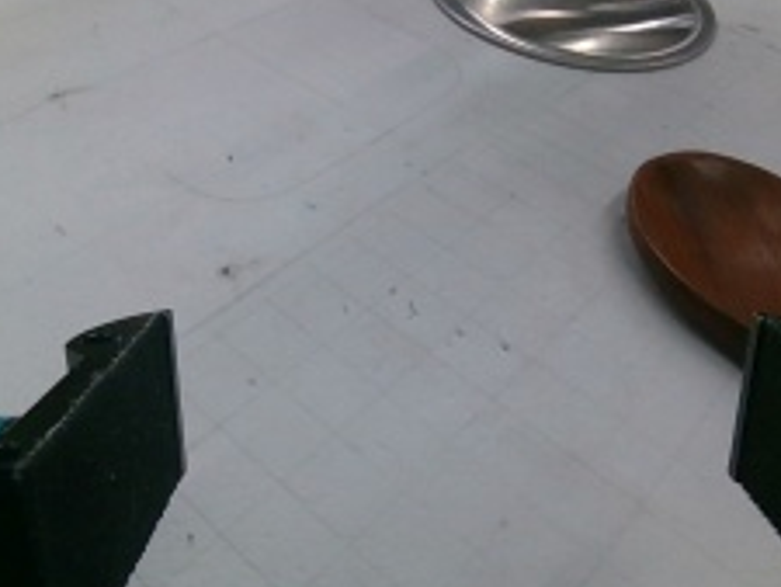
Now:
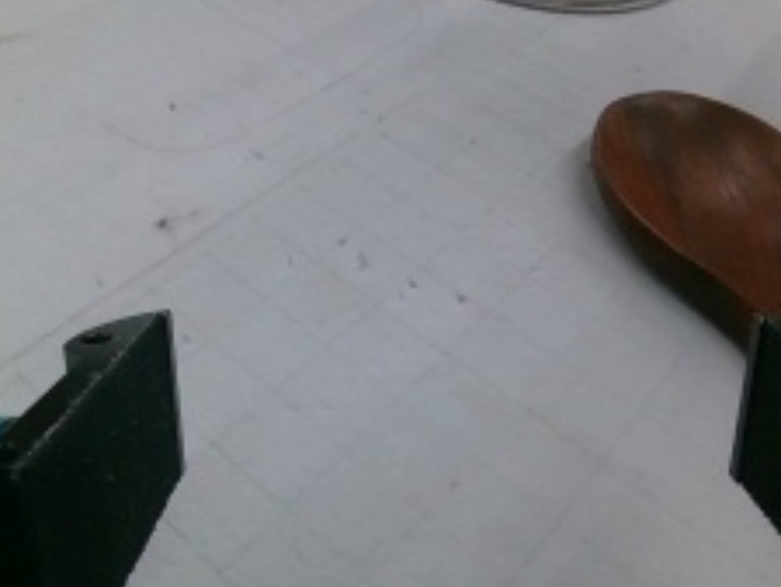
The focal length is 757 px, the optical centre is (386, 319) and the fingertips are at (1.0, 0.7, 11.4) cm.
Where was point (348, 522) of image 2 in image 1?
[407, 558]
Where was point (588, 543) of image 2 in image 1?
[630, 581]
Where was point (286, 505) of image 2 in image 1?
[350, 541]
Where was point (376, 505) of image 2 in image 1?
[433, 542]
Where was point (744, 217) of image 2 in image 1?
[773, 272]
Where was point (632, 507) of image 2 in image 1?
[670, 548]
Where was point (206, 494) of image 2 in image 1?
[276, 530]
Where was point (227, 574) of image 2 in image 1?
out of view
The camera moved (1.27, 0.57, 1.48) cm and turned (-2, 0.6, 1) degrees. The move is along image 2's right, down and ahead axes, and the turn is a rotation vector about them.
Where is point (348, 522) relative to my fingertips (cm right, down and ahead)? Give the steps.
Same point in image 1: (407, 558)
Lens distortion: small
Without the rotation = (407, 558) rotated by (2, -0.6, -1) degrees = (403, 529)
Shift in x = 403 − 348 = 55 px
Pixels from centre = 403 − 386 = 17 px
Depth = (focal length × move right − pixels from centre × move ahead) ÷ shift = (757 × 1.27 − 17 × 1.48) ÷ 55 = (961.39 − 25.16) ÷ 55 = 936.23 ÷ 55 = 17.0 cm
Right of the camera = (x − centre x) × depth ÷ focal length = (348 − 386) × 17.0 ÷ 757 = -0.9 cm
Down from the camera = (y − centre y) × depth ÷ focal length = (522 − 319) × 17.0 ÷ 757 = 4.6 cm
Offset = (right, down, depth) − fingertips = (-0.9, 4.6, 17.0) − (1.0, 0.7, 11.4) = (-1.9, 3.9, 5.6) cm
Between the fingers? no
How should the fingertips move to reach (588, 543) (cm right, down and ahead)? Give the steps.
Same point in image 1: (630, 581)
Lens distortion: small
Without the rotation = (630, 581) rotated by (2, -0.6, -1) degrees = (623, 547)
Shift in x = 623 − 588 = 35 px
Pixels from centre = 623 − 386 = 237 px
Depth = (focal length × move right − pixels from centre × move ahead) ÷ shift = (757 × 1.27 − 237 × 1.48) ÷ 35 = (961.39 − 350.76) ÷ 35 = 610.63 ÷ 35 = 17.4 cm
Right of the camera = (x − centre x) × depth ÷ focal length = (588 − 386) × 17.4 ÷ 757 = 4.6 cm
Down from the camera = (y − centre y) × depth ÷ focal length = (543 − 319) × 17.4 ÷ 757 = 5.1 cm
Offset = (right, down, depth) − fingertips = (4.6, 5.1, 17.4) − (1.0, 0.7, 11.4) = (3.6, 4.4, 6.0) cm
Between the fingers? no
